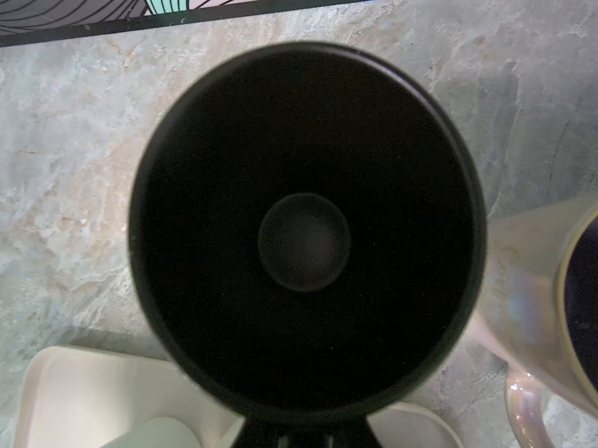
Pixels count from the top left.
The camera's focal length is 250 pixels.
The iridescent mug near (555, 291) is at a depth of 8.1 centimetres.
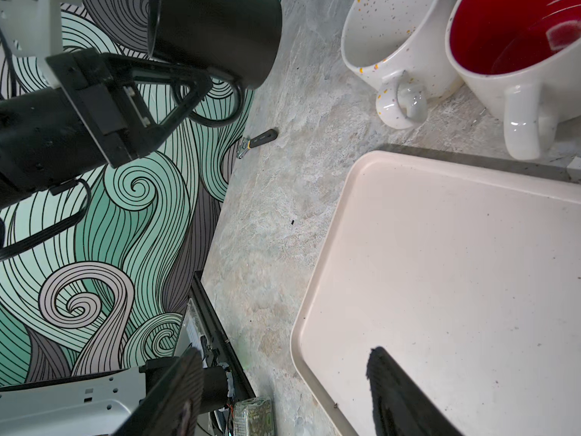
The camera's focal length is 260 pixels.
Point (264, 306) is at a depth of 42.5 centimetres.
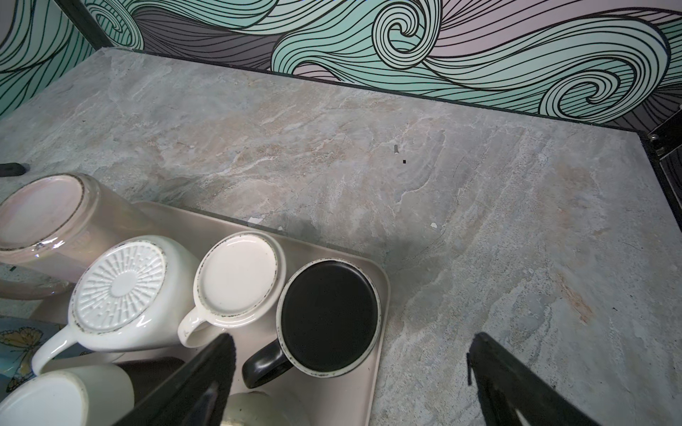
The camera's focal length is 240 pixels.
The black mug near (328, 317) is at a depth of 17.7 centimetres.
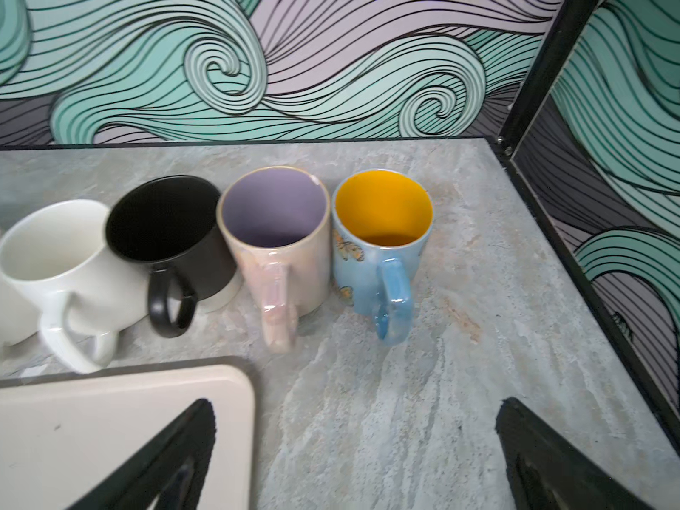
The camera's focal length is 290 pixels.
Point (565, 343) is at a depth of 28.6 centimetres.
